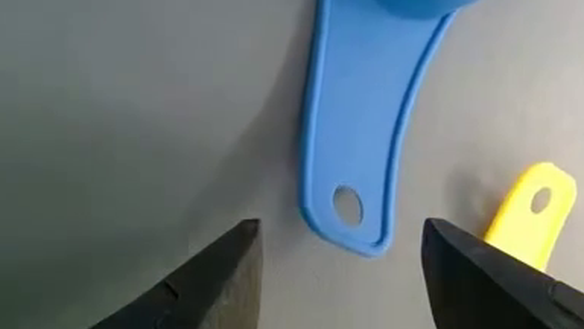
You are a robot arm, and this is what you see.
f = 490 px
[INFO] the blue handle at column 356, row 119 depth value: 5.4 inches
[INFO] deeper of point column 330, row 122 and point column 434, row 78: point column 434, row 78
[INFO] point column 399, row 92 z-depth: 5.8 inches
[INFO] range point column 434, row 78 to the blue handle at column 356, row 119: 1.5 inches
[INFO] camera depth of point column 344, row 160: 5.3 inches
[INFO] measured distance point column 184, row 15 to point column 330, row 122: 1.8 inches
